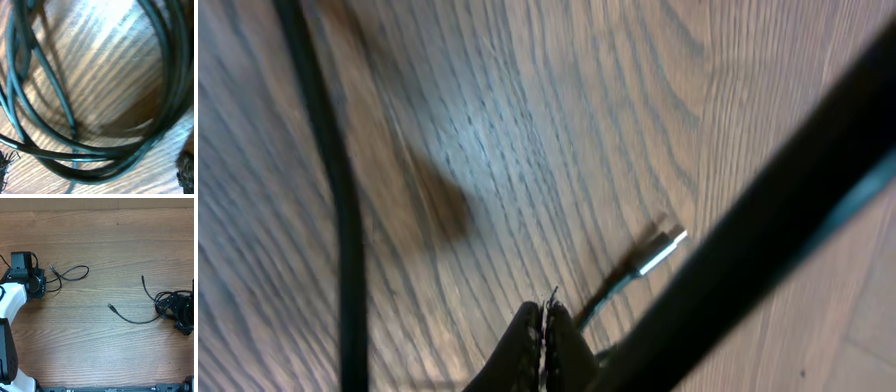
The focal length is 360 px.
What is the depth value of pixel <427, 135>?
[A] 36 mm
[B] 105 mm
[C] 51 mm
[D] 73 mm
B
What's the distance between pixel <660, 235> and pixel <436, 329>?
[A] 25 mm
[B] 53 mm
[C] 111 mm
C
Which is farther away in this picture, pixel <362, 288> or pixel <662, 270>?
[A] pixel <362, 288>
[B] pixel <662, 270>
B
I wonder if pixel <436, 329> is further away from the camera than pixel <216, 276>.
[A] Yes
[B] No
A
